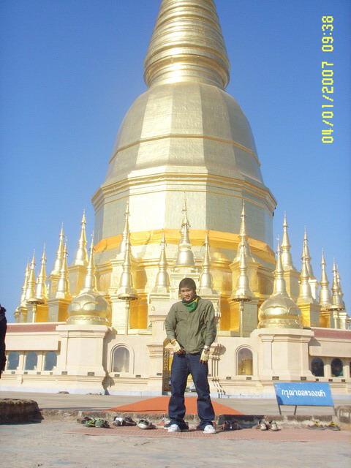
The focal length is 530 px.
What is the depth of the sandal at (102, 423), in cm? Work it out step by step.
Opposite edges: (94, 424), (109, 424)
True size across the view ≈ 16.2 cm
Size in the image = 109 - 94 = 15 px
Depth = focal length · true size / size in the image = 530 · 16.2 / 15 = 572.4 cm
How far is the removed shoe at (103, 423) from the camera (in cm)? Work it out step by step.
Opposite edges: (94, 424), (109, 424)
True size across the view ≈ 16.2 cm
Size in the image = 109 - 94 = 15 px
Depth = focal length · true size / size in the image = 530 · 16.2 / 15 = 572.4 cm
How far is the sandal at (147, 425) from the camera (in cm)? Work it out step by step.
Opposite edges: (137, 423), (155, 427)
True size across the view ≈ 20.9 cm
Size in the image = √((155 - 137)² + (427 - 423)²) = 18 px
Depth = focal length · true size / size in the image = 530 · 20.9 / 18 = 615.4 cm
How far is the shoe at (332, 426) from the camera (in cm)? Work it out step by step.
Opposite edges: (323, 425), (340, 427)
True size across the view ≈ 20.2 cm
Size in the image = √((340 - 323)² + (427 - 425)²) = 17 px
Depth = focal length · true size / size in the image = 530 · 20.2 / 17 = 629.8 cm
